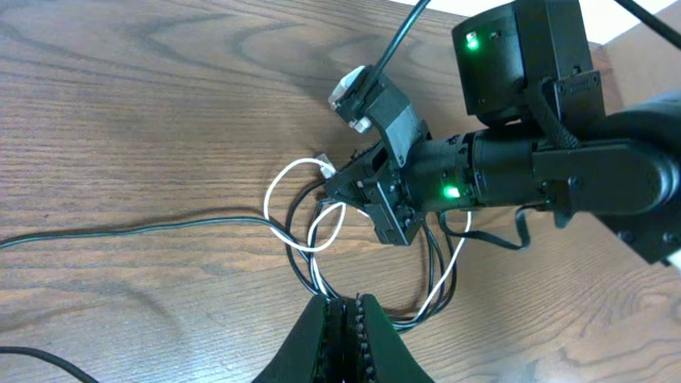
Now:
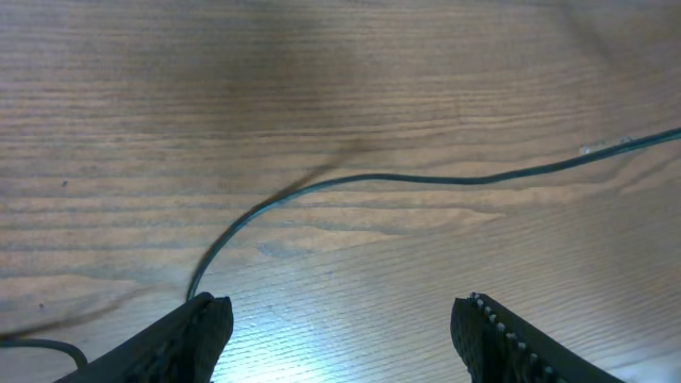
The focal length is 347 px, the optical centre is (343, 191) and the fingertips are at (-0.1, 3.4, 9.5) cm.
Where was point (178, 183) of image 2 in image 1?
[140, 216]
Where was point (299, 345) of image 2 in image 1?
[231, 346]
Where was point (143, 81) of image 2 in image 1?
[118, 141]
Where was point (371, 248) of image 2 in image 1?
[291, 268]
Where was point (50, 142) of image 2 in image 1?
[38, 183]
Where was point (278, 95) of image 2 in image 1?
[222, 153]
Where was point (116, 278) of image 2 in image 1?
[82, 290]
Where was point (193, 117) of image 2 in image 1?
[155, 168]
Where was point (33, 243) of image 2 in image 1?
[13, 261]
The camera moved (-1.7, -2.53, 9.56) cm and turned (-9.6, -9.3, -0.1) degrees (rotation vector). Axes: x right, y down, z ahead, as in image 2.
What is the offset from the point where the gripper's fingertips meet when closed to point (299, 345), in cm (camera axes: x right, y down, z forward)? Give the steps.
In image 1: (231, 346)
Lens distortion: small
With the camera's turn undone = (231, 346) rotated by (9.6, 9.3, 0.1) degrees = (295, 276)
Disparity in y = 276 - 345 = -69 px
Pixels from centre = 276 - 191 = 85 px
Depth = (focal length * move down - pixels from centre * move ahead) / disparity = (347 * (-2.53) - 85 * 9.56) / (-69) = (-877.91 - 812.6) / (-69) = -1690.51 / (-69) = 24.5 cm
Right of the camera = (x - centre x) * depth / focal length = (299 - 343) * 24.5 / 347 = -3.1 cm
Down from the camera = (y - centre y) * depth / focal length = (345 - 191) * 24.5 / 347 = 10.9 cm
Offset = (right, down, depth) - fingertips = (-3.1, 10.9, 24.5) - (-0.1, 3.4, 9.5) = (-3.0, 7.5, 15.0) cm
Would the fingertips close on that exact spot? no
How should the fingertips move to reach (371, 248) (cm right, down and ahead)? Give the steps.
In image 1: (291, 268)
Lens distortion: small
With the camera's turn undone = (291, 268) rotated by (9.6, 9.3, 0.1) degrees = (348, 208)
Disparity in y = 208 - 248 = -40 px
Pixels from centre = 208 - 191 = 17 px
Depth = (focal length * move down - pixels from centre * move ahead) / disparity = (347 * (-2.53) - 17 * 9.56) / (-40) = (-877.91 - 162.52) / (-40) = -1040.43 / (-40) = 26.0 cm
Right of the camera = (x - centre x) * depth / focal length = (371 - 343) * 26.0 / 347 = 2.1 cm
Down from the camera = (y - centre y) * depth / focal length = (248 - 191) * 26.0 / 347 = 4.3 cm
Offset = (right, down, depth) - fingertips = (2.1, 4.3, 26.0) - (-0.1, 3.4, 9.5) = (2.2, 0.9, 16.5) cm
Would the fingertips close on that exact spot? no
